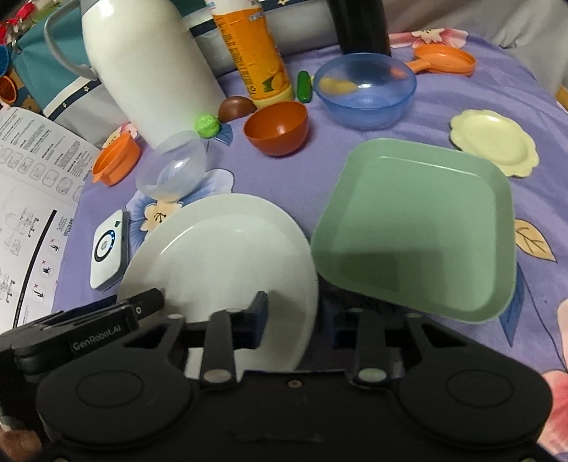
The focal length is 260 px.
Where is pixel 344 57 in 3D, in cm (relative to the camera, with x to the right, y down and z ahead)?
(5.7, -19.8, 24.3)

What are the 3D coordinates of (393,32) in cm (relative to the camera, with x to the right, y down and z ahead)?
(16.1, -32.4, 30.7)

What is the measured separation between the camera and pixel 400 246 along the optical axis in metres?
0.175

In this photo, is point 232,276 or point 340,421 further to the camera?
point 232,276

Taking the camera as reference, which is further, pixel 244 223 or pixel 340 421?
pixel 244 223

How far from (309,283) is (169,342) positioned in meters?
0.101

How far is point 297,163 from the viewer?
0.814ft

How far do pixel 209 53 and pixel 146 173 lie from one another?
0.234m

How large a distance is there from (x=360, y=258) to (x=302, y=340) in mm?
73

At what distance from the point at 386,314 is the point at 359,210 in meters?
0.082

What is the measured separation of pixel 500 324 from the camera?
12.2cm

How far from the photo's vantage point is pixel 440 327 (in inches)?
2.90

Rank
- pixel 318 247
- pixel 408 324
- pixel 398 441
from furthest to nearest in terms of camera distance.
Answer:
1. pixel 318 247
2. pixel 408 324
3. pixel 398 441

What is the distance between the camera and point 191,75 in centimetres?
28.5

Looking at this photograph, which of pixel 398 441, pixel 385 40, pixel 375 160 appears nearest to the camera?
pixel 398 441

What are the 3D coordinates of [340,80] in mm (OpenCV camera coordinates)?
(53, -173, 258)

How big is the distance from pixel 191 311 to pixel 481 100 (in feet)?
1.194

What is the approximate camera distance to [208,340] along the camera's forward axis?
0.235 feet

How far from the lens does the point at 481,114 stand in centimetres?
20.5

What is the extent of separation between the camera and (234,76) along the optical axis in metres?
0.383

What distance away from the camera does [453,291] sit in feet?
0.479

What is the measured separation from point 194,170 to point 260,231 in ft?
0.389

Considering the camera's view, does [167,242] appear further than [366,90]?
No
